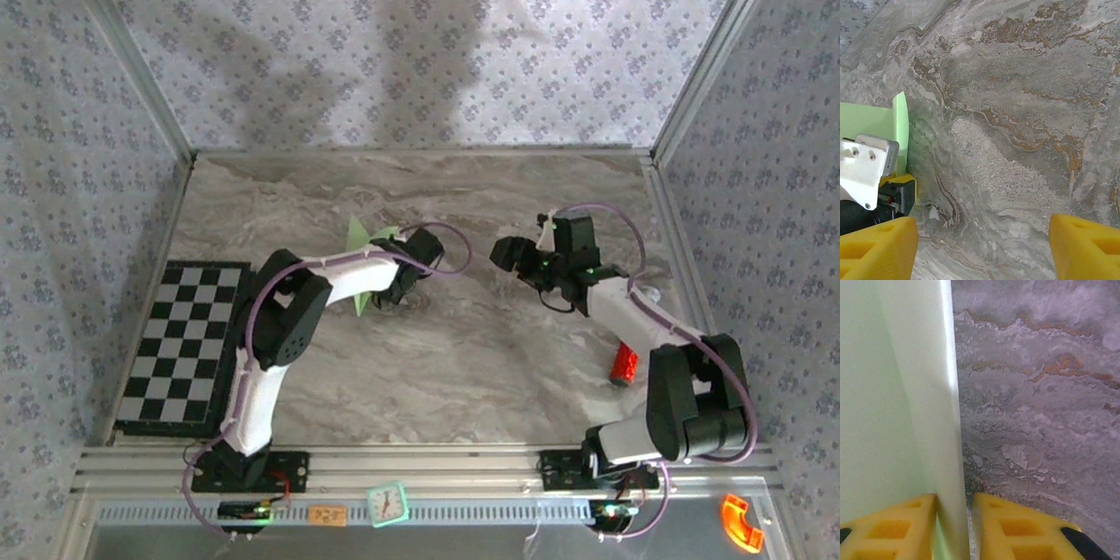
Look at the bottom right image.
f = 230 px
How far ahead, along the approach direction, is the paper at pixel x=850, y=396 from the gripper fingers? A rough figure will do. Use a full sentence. The paper at pixel x=850, y=396 lies ahead of the gripper tips, along the gripper axis, by 3 cm.
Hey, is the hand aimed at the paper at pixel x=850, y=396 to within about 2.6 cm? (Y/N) N
